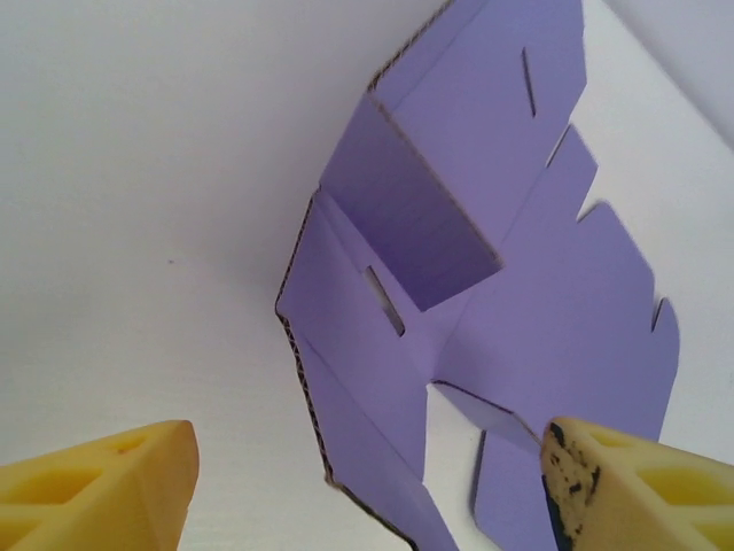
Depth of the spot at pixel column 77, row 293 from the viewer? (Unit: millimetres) 122
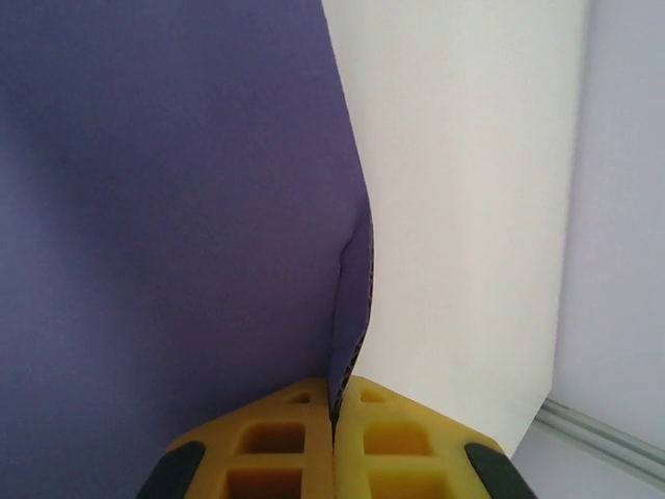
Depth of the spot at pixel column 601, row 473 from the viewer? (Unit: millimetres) 558
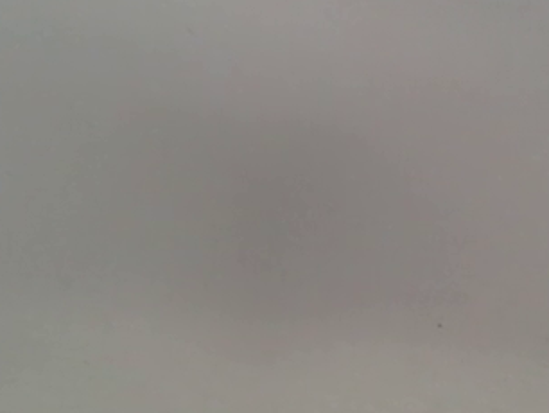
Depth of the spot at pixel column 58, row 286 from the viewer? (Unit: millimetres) 244
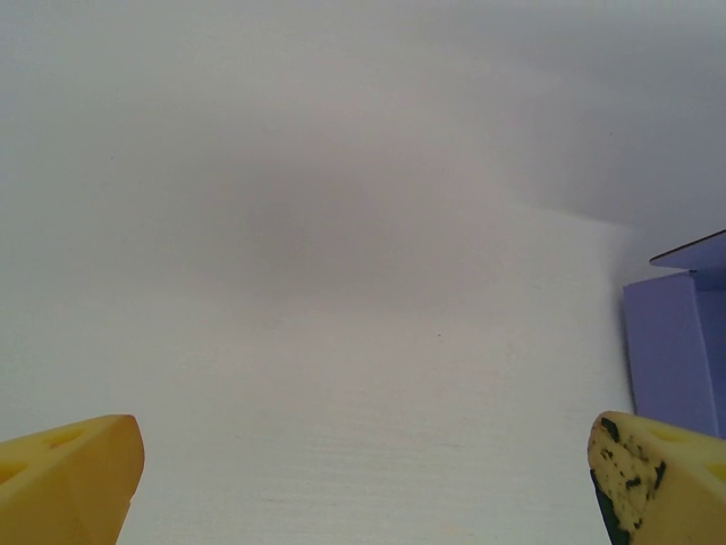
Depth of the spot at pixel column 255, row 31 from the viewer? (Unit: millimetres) 253
